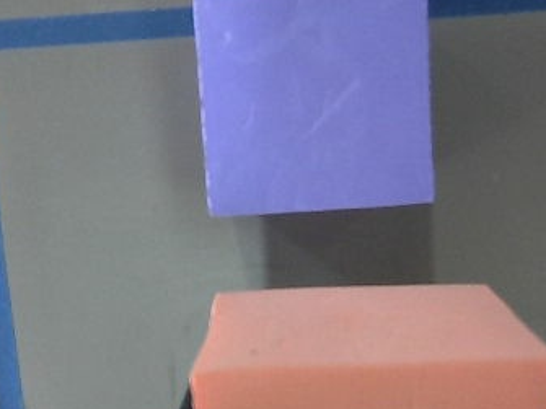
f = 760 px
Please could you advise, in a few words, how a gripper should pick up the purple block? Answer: Grip it gently by two opposite sides.
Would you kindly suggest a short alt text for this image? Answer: Purple and orange blocks, seen up close
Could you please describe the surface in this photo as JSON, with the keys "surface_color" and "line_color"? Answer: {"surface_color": "grey", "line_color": "blue"}
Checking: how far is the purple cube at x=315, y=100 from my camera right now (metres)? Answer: 0.202 m.
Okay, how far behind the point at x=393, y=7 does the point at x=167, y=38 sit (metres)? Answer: 0.063 m.
